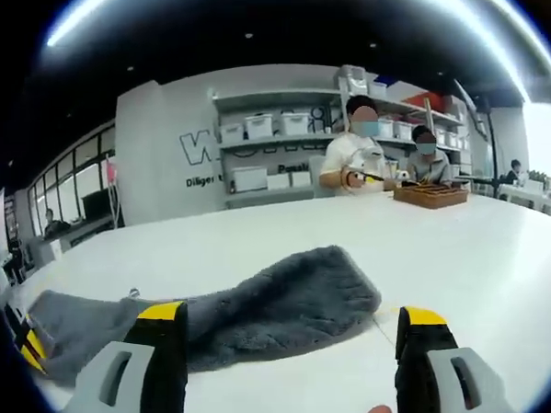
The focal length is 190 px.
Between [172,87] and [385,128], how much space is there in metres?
3.070

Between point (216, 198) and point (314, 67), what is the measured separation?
2.469 m

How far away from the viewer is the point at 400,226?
455 mm

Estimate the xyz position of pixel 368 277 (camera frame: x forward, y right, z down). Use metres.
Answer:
(0.265, 0.145, 0.109)

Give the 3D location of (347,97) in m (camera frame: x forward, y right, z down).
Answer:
(1.916, 0.814, -1.288)

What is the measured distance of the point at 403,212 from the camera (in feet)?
1.899

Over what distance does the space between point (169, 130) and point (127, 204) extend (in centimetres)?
126.2

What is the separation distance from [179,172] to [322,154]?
2.019m

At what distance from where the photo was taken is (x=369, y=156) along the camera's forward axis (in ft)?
3.554

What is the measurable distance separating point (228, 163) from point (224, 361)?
2558 mm

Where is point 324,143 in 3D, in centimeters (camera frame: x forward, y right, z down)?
(259.9, 67.9, -90.7)

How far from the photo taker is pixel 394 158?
2631mm

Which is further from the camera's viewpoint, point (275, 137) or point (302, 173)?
point (302, 173)

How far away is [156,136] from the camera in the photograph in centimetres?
228.5

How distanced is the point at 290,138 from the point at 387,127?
1.392 metres

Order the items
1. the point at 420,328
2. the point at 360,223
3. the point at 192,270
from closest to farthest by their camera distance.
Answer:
the point at 420,328
the point at 192,270
the point at 360,223

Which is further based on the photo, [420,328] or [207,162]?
[207,162]

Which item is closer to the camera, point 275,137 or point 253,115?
point 275,137

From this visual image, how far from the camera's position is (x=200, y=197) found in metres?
2.557

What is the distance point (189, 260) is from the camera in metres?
0.410

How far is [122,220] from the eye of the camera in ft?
7.639

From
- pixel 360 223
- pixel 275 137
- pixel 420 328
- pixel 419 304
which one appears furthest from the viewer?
pixel 275 137

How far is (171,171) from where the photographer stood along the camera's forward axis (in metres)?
2.423
